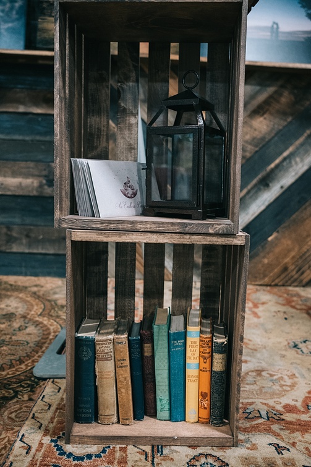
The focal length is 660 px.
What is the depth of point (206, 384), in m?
1.206
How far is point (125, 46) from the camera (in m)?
1.293
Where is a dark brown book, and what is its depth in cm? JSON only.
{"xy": [148, 365], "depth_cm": 121.6}
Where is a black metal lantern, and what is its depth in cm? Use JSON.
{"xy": [186, 159], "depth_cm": 119.6}
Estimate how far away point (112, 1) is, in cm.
109.9
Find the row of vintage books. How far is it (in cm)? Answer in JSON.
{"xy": [151, 368], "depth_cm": 121.7}
